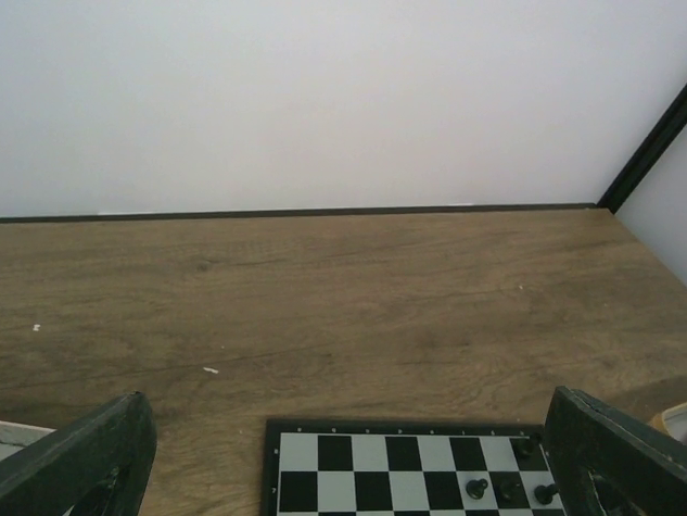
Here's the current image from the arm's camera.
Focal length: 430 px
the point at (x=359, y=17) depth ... 48.9 centimetres
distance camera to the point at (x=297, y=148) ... 59.1 centimetres
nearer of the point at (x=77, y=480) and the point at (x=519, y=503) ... The point at (x=77, y=480)
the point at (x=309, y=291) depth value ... 52.7 centimetres
